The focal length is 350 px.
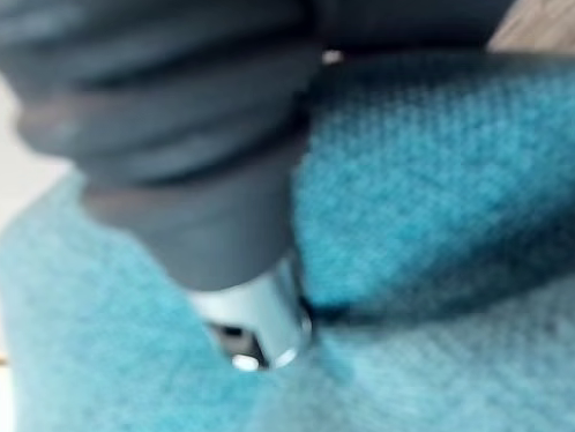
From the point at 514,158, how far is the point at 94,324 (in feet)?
0.377

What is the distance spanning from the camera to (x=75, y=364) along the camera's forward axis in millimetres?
107

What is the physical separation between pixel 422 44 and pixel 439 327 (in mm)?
56

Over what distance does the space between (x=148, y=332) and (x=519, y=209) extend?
0.321 ft

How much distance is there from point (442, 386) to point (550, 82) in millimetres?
63

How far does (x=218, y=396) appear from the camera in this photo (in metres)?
0.098

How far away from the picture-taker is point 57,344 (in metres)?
0.107

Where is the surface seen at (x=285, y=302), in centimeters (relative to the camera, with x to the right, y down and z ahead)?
(0.0, 1.8, 7.3)

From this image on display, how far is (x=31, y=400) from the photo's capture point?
11.4cm

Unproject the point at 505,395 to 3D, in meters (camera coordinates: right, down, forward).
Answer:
(0.037, 0.031, 0.057)

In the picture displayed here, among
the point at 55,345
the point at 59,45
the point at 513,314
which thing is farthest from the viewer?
the point at 55,345

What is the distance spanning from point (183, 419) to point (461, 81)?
11.5 cm

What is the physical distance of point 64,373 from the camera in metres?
0.108

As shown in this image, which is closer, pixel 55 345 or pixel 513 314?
pixel 513 314

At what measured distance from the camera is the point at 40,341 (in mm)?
108

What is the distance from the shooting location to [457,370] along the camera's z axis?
62 millimetres

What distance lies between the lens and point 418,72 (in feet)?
0.221

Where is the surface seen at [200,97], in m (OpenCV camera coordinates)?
(-0.011, -0.015, 0.045)

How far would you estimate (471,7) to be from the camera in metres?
0.065

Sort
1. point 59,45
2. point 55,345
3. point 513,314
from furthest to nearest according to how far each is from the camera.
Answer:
1. point 55,345
2. point 513,314
3. point 59,45

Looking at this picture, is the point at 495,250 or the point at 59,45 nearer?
the point at 59,45

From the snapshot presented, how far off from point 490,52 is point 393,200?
35mm

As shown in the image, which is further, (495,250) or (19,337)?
(19,337)
